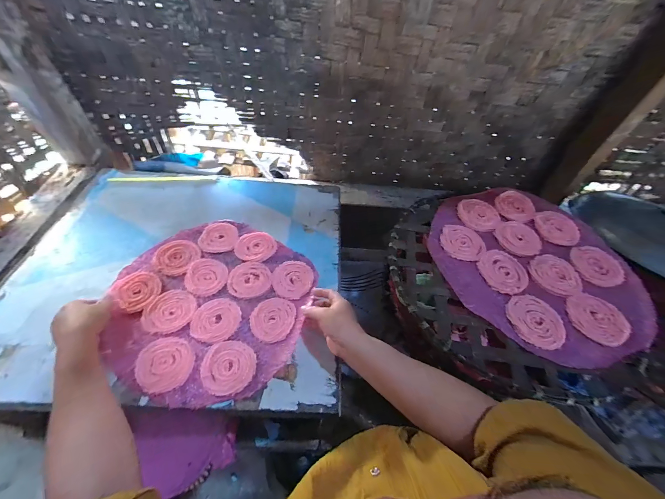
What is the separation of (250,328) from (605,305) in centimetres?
54.3

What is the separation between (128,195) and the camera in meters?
0.671

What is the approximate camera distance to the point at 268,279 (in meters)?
0.544

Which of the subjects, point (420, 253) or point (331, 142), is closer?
point (420, 253)

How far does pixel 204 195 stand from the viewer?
691 mm

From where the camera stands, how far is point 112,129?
0.869 metres

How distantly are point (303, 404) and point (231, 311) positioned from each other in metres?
0.197

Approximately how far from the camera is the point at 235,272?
21.79 inches

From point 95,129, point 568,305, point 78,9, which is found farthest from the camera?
point 95,129

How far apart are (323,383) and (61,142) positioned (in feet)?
3.147

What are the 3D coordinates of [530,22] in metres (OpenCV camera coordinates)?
(0.420, -0.481, 0.610)

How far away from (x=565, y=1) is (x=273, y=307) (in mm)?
829

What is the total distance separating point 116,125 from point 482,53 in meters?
1.018

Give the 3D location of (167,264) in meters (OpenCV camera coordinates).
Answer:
(-0.317, 0.030, 0.551)

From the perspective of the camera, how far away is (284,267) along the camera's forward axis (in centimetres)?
56.0

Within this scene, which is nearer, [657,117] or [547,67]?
[547,67]

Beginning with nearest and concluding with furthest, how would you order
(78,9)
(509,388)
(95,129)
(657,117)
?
1. (509,388)
2. (78,9)
3. (657,117)
4. (95,129)

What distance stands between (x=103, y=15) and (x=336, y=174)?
26.52 inches

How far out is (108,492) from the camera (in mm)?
289

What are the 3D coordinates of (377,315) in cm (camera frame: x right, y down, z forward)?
(11.9, 17.6, 76.5)

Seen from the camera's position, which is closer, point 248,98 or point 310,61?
point 310,61

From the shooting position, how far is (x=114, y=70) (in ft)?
2.442

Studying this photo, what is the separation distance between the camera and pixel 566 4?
575mm
